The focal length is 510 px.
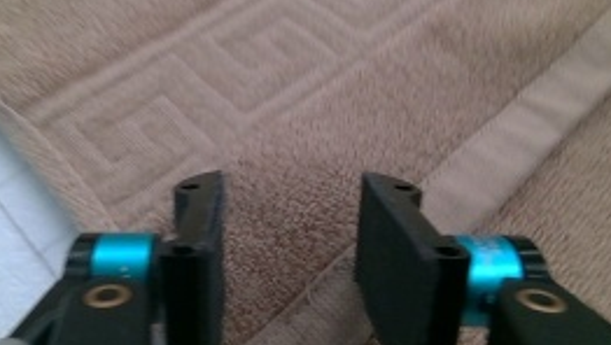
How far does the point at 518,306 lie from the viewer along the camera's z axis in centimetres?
7.2

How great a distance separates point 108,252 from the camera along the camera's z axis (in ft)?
0.245

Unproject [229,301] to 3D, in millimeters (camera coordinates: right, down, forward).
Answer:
(-15, 25, 97)

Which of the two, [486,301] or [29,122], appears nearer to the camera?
[486,301]

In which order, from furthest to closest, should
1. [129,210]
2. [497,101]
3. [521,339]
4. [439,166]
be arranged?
1. [497,101]
2. [439,166]
3. [129,210]
4. [521,339]

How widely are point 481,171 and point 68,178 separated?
101 mm

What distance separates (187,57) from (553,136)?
0.106 metres

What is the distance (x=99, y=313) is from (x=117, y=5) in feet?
0.413

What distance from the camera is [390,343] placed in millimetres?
85

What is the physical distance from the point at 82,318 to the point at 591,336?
0.064 metres

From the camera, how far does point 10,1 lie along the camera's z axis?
0.153 m

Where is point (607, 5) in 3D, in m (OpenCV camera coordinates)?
(0.104, -0.058, 0.192)

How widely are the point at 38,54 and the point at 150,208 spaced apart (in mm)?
67

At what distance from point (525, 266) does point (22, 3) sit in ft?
0.522

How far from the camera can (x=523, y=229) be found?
12.5 centimetres

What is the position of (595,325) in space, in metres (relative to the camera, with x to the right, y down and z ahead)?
(0.037, 0.020, 0.069)

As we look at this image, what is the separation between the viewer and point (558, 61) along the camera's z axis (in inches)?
6.89

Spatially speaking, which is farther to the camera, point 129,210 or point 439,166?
point 439,166

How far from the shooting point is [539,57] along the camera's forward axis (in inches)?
6.84

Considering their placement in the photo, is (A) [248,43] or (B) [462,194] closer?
(B) [462,194]

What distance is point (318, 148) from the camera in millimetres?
129

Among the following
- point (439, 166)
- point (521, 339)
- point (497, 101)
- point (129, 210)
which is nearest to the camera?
point (521, 339)

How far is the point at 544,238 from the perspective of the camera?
0.124 m
